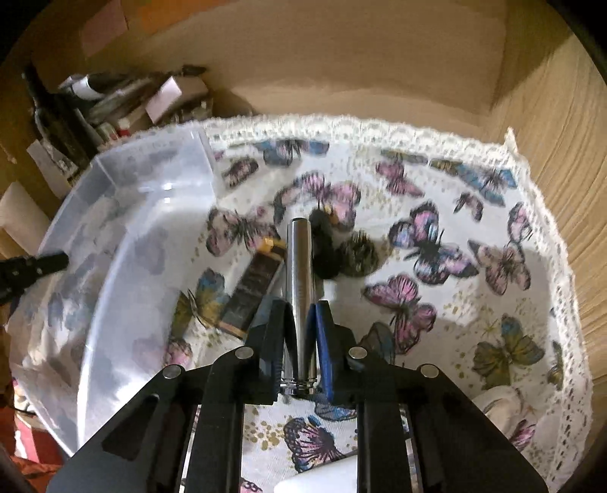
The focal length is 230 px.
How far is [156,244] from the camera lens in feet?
0.644

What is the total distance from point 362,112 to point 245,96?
0.580ft

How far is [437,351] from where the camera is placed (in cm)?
12.3

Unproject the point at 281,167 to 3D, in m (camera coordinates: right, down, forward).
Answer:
(-0.016, -0.087, 0.233)

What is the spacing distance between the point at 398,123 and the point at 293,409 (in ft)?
0.951

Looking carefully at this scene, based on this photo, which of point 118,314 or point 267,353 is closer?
point 267,353

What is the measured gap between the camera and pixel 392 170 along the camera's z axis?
0.697ft

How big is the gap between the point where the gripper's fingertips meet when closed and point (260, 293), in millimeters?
37

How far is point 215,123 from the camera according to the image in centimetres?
24.5

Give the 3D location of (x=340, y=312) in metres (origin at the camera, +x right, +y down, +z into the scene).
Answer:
(0.028, 0.040, 0.149)

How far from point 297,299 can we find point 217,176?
15.4 cm

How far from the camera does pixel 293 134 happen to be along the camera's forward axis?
0.250 metres

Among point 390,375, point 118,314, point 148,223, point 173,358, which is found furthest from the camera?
point 148,223

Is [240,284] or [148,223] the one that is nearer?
[240,284]

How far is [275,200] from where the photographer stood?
20.7 cm

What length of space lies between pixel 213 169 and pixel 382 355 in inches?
8.10

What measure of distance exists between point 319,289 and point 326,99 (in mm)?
272

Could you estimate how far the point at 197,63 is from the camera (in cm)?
24.5

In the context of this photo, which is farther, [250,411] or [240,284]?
[240,284]

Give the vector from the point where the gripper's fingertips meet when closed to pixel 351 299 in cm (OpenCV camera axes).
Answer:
(3.5, -0.4, 2.3)

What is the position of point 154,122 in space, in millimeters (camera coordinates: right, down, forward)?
(-209, -190, 258)

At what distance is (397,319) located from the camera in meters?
0.140

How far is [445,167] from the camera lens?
0.687 ft

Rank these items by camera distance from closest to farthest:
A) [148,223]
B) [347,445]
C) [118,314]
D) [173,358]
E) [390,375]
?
[390,375] < [347,445] < [173,358] < [118,314] < [148,223]

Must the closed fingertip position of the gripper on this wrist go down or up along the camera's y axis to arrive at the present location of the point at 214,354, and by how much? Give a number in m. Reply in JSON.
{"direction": "down", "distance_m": 0.032}

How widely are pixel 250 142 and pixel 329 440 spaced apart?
0.291 meters

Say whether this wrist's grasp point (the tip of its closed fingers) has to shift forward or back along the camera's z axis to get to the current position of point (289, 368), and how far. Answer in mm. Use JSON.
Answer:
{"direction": "back", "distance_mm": 26}
